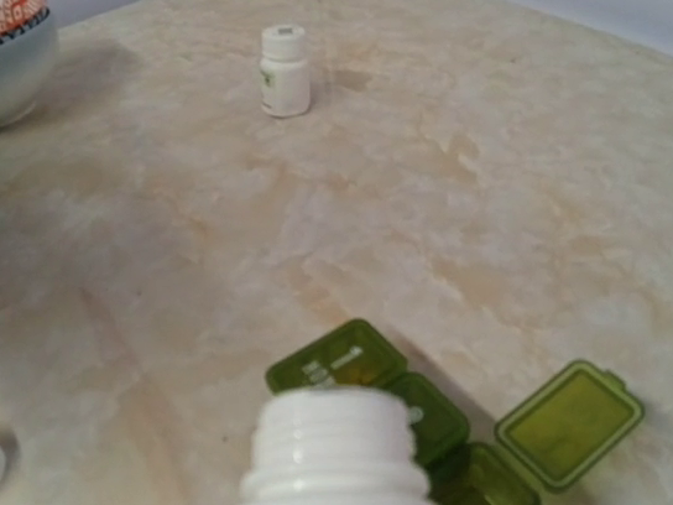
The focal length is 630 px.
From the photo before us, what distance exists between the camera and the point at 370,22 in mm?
490

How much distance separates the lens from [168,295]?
26.7 centimetres

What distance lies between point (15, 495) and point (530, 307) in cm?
20.2

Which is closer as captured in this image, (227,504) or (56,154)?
(227,504)

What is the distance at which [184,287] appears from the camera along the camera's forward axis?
0.270 metres

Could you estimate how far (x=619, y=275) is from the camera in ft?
0.821

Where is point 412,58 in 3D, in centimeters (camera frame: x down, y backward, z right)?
(-13.5, -42.8, 5.3)

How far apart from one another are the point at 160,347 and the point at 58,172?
0.173 meters

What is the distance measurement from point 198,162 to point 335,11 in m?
0.243

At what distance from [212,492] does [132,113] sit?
0.957ft

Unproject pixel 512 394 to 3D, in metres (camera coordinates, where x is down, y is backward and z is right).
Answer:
(0.049, -0.213, 0.061)

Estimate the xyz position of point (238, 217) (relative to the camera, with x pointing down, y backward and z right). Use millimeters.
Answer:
(-17, -306, -48)

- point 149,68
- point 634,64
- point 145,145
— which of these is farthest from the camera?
point 149,68

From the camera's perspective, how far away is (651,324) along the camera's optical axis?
0.750 ft

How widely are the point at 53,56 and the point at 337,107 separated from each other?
21.0 cm

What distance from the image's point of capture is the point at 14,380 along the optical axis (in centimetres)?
23.6

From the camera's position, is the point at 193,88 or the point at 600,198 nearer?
the point at 600,198

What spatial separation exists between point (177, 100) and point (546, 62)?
0.252 meters

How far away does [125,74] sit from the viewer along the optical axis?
464mm

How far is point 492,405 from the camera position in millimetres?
210

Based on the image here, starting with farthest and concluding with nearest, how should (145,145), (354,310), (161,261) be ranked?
(145,145) > (161,261) > (354,310)

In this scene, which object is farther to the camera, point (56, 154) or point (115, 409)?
point (56, 154)

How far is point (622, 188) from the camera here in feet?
0.967
